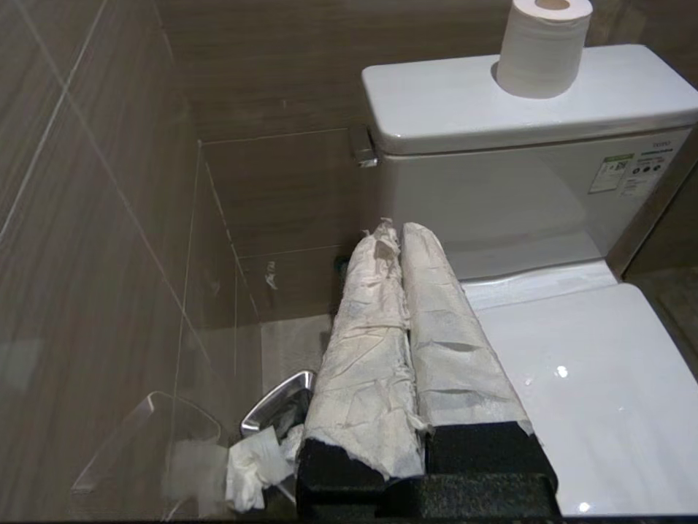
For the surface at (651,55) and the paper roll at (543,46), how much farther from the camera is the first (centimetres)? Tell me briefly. Depth-wise, the surface at (651,55) exceeds the paper roll at (543,46) by 11.3 centimetres.
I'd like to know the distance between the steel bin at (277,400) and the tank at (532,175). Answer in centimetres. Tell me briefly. The distance from the steel bin at (277,400) to the tank at (532,175) is 55.1 centimetres.
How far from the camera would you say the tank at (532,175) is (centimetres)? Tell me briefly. The tank at (532,175) sits 62.2 centimetres from the camera.
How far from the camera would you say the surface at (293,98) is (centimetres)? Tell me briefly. The distance from the camera to the surface at (293,98) is 77.6 centimetres.
